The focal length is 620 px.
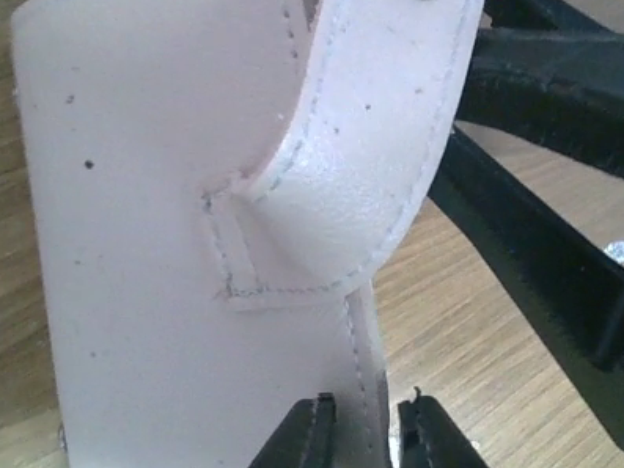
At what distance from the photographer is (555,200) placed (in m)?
0.198

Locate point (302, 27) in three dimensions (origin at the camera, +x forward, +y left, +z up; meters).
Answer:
(0.090, 0.001, 0.031)

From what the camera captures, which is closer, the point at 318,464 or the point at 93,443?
the point at 318,464

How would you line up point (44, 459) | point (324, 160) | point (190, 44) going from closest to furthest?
point (324, 160), point (190, 44), point (44, 459)

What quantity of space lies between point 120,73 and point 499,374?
0.460 ft

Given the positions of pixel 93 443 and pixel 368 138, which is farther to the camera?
pixel 93 443

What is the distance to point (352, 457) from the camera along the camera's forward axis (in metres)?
0.096

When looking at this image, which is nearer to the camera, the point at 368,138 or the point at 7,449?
the point at 368,138

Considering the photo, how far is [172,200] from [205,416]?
0.039 metres

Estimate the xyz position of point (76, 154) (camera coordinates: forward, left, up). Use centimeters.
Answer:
(12.0, 4.4, 1.5)

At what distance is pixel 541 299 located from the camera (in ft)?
0.315

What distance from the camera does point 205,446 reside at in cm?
11.4

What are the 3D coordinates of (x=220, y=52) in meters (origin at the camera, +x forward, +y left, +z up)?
(0.097, 0.014, 0.029)

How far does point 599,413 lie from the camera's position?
9.5 centimetres

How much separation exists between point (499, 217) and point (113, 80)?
0.233 feet

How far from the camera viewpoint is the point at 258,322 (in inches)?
4.00

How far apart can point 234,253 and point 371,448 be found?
37mm

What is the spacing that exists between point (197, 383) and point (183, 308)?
0.014 m

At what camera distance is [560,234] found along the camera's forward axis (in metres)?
0.101

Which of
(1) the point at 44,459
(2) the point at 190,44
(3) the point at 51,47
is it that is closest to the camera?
(2) the point at 190,44

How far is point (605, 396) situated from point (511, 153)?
11.4cm

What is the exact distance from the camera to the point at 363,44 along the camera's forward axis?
72mm

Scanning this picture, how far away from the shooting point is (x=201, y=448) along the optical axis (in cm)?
11.4
